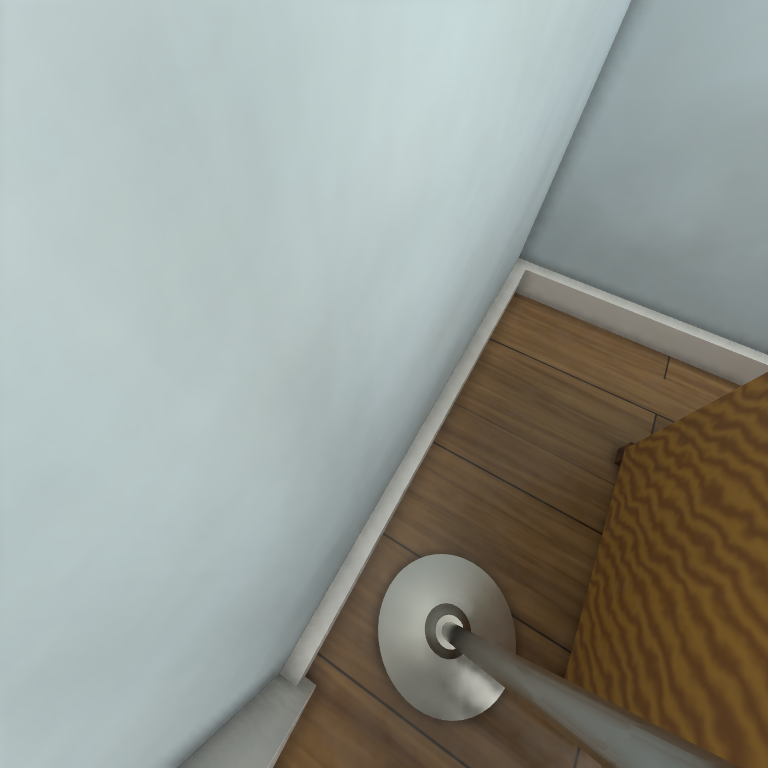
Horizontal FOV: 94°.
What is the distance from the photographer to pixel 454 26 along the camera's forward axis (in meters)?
0.159

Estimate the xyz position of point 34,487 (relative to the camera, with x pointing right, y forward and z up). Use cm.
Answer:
(-8.4, 8.6, -2.5)

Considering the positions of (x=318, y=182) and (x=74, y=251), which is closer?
(x=74, y=251)

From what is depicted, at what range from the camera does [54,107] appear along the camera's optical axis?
0.059m

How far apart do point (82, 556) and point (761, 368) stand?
1.527 m

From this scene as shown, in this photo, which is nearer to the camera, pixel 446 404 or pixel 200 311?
pixel 200 311

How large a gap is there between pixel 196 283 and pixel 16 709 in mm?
148

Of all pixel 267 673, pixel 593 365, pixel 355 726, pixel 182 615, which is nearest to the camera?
pixel 182 615

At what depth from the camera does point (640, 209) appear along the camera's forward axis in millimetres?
940

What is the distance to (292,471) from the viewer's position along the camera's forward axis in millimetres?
238

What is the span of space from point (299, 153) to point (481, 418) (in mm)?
1008

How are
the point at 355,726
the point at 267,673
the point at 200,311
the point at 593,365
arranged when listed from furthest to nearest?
the point at 593,365 > the point at 355,726 > the point at 267,673 > the point at 200,311

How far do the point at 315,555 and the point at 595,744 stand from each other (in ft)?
1.029

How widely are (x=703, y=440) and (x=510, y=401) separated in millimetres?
467

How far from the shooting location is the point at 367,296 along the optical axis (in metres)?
0.214

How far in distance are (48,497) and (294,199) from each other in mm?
110

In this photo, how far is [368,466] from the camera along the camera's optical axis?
1.617 feet

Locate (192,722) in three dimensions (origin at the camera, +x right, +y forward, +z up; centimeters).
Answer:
(-16.2, 30.5, -28.7)

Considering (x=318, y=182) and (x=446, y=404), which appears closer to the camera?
(x=318, y=182)

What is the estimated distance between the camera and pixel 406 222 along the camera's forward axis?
0.214 metres

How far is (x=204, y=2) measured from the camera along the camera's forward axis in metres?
0.071

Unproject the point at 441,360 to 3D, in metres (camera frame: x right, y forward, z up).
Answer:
(0.106, 0.664, 0.043)

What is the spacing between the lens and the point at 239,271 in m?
0.113
